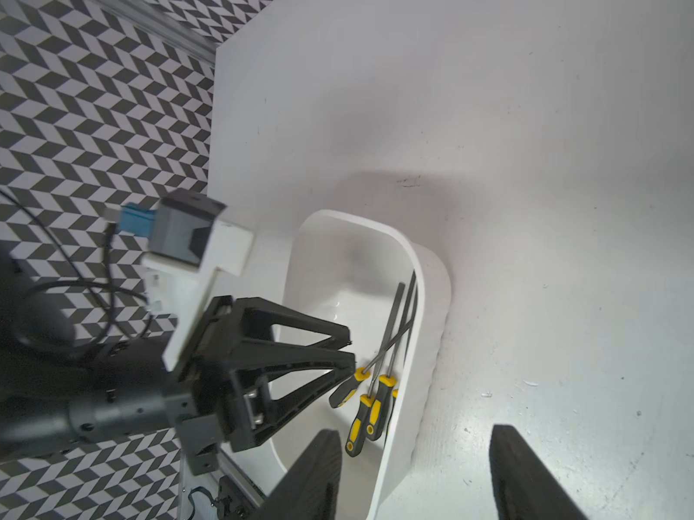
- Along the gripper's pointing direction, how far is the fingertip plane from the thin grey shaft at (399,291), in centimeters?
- 18.0 centimeters
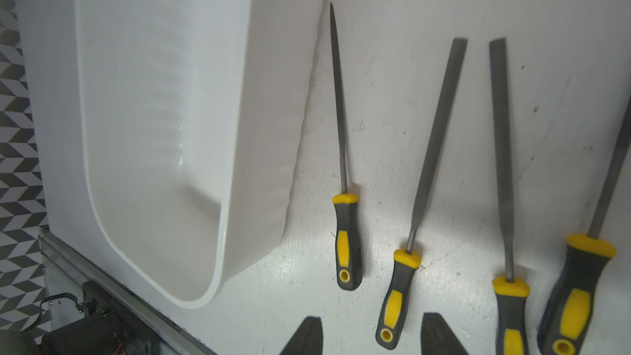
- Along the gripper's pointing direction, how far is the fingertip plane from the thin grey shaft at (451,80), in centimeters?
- 7.9 centimeters
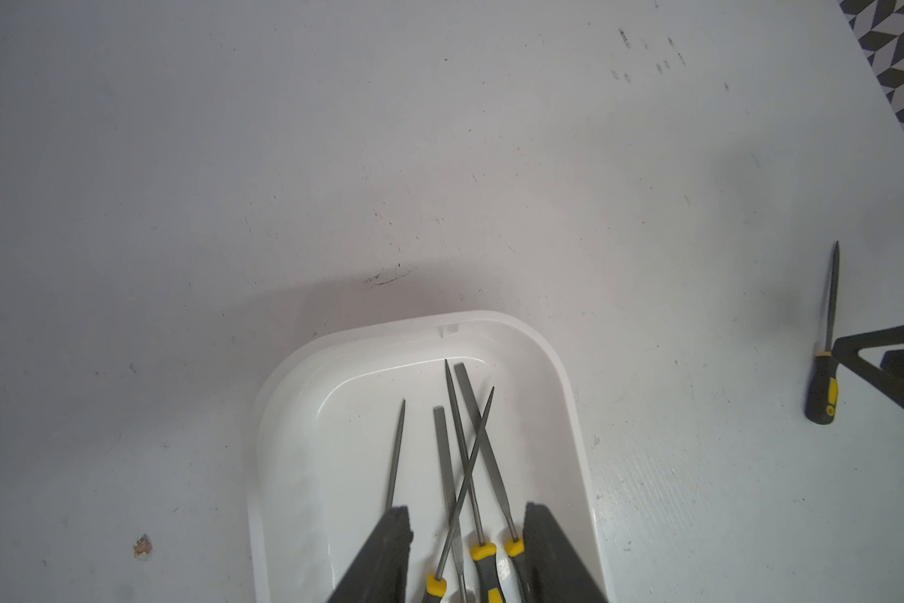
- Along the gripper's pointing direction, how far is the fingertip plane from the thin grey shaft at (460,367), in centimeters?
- 14.7 centimeters
